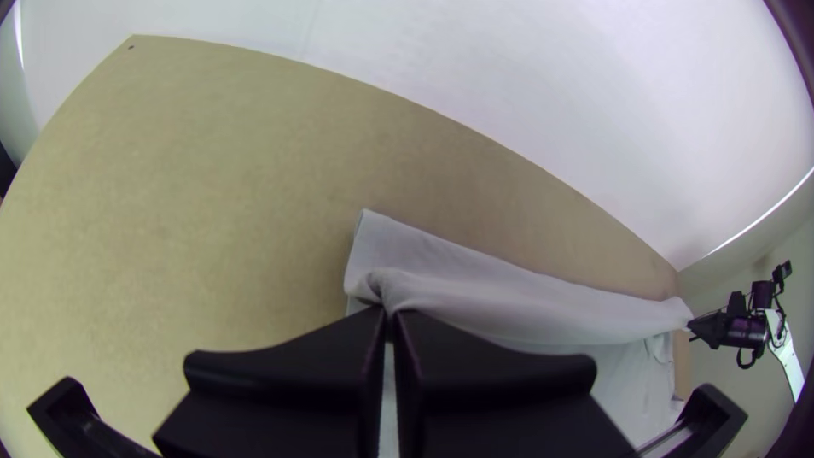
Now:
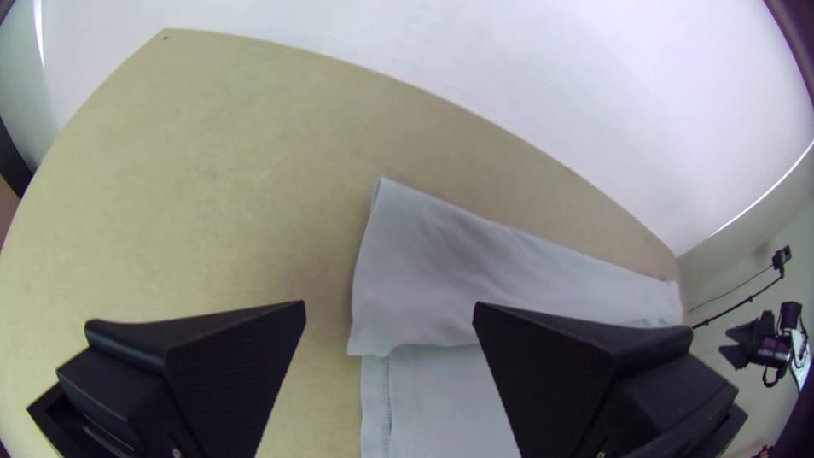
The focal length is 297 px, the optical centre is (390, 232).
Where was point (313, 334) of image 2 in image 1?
hidden
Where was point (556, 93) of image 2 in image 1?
[560, 107]
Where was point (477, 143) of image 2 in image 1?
[472, 164]
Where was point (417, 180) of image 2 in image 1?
[404, 212]
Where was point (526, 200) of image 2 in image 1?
[523, 226]
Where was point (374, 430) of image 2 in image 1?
out of view
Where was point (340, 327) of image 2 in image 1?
hidden
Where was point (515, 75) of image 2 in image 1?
[516, 87]
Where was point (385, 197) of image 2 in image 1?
[368, 231]
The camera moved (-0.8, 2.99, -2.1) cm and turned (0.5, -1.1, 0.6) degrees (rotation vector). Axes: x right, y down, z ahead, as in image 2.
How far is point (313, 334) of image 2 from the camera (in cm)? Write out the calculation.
Match in image 1: hidden, so can't triangulate
Depth by eye ≈ 15.6 cm
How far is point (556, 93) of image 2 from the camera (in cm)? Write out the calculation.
Match in image 1: (560, 107)
Lens distortion: too large to triangulate
Depth by eye ≈ 30.0 cm
